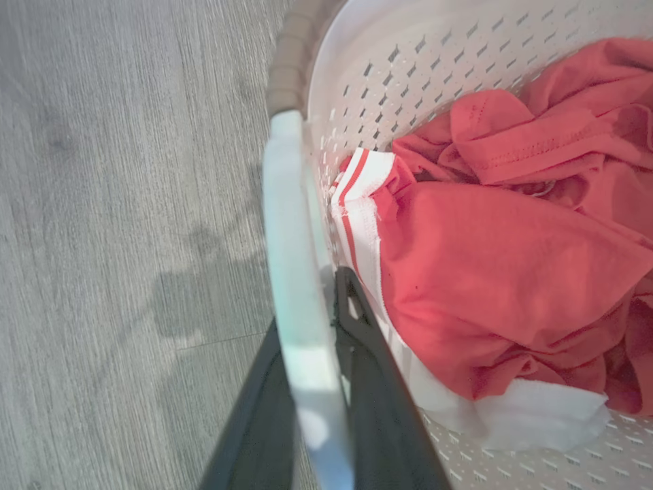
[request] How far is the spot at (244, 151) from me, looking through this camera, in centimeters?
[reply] Its depth is about 24.4 centimeters.
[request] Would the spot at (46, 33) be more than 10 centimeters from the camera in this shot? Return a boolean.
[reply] True
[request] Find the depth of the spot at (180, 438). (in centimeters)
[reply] It's roughly 24.5 centimeters from the lens.
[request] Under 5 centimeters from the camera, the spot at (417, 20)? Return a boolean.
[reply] False
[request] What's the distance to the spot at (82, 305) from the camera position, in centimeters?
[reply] Somewhere near 24.0 centimeters.
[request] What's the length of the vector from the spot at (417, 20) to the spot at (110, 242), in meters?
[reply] About 0.237 meters apart.
